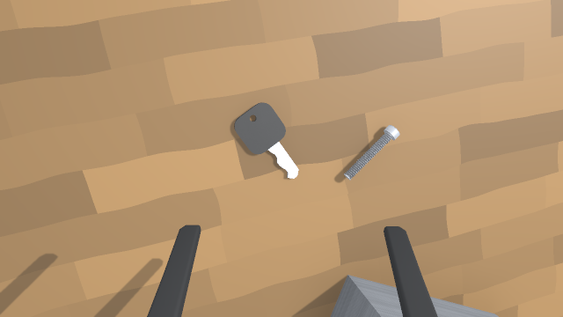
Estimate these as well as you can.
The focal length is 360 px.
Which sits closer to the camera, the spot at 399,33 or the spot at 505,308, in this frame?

the spot at 399,33

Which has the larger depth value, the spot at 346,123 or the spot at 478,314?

I'd go with the spot at 478,314.

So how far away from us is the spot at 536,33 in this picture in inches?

Close to 9.6 inches.

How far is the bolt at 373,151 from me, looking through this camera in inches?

It's roughly 8.8 inches from the lens.

